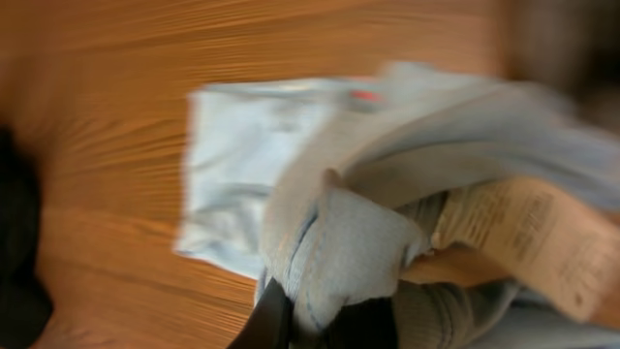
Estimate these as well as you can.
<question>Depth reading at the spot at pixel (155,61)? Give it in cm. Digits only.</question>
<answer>35.4</answer>
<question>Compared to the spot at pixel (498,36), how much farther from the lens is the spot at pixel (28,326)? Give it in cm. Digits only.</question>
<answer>21.1</answer>
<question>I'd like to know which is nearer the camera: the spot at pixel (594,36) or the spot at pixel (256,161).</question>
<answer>spot at pixel (594,36)</answer>
